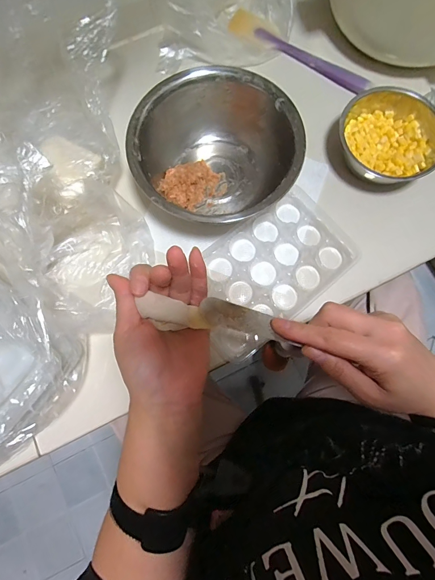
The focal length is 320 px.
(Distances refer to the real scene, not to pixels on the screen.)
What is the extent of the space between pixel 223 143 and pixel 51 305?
327 millimetres

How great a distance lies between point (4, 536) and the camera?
3.416 ft

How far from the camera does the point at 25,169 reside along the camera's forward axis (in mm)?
321

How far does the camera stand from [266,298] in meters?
0.416

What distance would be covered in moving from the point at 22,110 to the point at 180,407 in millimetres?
471

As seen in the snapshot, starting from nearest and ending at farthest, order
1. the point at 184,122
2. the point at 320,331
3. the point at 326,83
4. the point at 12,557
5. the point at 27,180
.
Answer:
the point at 320,331 → the point at 27,180 → the point at 184,122 → the point at 326,83 → the point at 12,557

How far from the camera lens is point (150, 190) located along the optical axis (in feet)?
1.236

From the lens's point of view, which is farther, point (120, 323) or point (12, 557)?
point (12, 557)

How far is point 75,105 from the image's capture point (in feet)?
1.463

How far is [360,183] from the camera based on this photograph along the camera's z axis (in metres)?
0.466

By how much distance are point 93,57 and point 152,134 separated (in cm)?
10.9

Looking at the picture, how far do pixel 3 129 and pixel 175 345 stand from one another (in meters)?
0.419

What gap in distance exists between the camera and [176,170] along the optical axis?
1.465ft

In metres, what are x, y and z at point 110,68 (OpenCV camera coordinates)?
(-0.176, -0.364, 0.521)

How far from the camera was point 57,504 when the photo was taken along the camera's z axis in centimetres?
106.6

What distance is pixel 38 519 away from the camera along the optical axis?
1.059 m

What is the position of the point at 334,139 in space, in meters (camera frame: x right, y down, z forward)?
(0.170, -0.218, 0.461)

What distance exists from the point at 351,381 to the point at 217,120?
40.0 cm

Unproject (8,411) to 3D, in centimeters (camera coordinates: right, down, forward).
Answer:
(-20.9, 12.2, 31.8)

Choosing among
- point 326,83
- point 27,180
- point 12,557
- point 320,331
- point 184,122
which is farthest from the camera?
point 12,557

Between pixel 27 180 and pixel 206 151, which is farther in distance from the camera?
pixel 206 151

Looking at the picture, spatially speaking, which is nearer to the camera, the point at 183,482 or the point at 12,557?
the point at 183,482

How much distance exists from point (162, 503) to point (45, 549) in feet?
3.909
